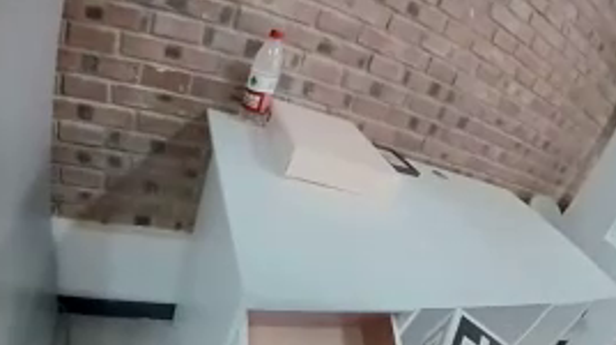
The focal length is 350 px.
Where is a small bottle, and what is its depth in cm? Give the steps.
Pixel: (267, 67)
Edges: (255, 115), (276, 30)
Size in pixels = √((276 − 255)² + (115 − 30)²) = 88 px
Physical size ≈ 20.0 cm
Depth = focal length × physical size / size in pixels = 350 × 20.0 / 88 = 79.5 cm
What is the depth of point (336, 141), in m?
0.723
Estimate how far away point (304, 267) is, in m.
0.443
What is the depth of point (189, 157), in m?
0.901
